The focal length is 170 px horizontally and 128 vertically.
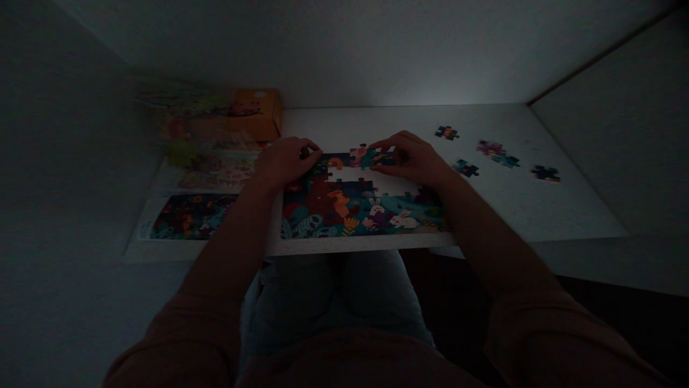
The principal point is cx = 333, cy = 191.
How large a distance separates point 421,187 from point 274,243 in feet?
1.022

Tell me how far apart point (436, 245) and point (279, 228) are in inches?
11.08

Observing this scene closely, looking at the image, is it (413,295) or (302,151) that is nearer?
(302,151)

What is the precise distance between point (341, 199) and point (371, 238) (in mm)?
107

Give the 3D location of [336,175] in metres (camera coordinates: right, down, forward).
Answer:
(0.006, -0.045, 0.345)

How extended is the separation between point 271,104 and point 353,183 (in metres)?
0.271

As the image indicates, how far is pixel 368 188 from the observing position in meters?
0.331

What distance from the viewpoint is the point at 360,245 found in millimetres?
289

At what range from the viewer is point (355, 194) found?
1.069 feet

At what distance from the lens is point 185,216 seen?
30.1 cm

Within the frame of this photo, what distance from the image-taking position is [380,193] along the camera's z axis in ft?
1.076

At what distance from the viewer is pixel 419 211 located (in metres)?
0.313

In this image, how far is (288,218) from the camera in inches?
12.02

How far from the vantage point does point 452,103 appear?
0.430 metres

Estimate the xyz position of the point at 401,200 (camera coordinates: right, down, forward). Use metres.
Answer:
(0.132, 0.023, 0.322)

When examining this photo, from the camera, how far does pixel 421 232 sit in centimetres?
29.9

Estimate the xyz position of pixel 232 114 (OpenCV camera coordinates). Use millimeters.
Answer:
(-197, -196, 322)

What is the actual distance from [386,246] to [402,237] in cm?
3.6

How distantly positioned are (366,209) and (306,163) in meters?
0.158

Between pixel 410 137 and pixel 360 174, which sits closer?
pixel 410 137

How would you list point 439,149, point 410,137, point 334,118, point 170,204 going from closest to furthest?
point 410,137 < point 170,204 < point 439,149 < point 334,118

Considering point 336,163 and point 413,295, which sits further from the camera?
point 413,295

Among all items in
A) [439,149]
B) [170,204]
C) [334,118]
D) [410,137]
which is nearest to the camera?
[410,137]
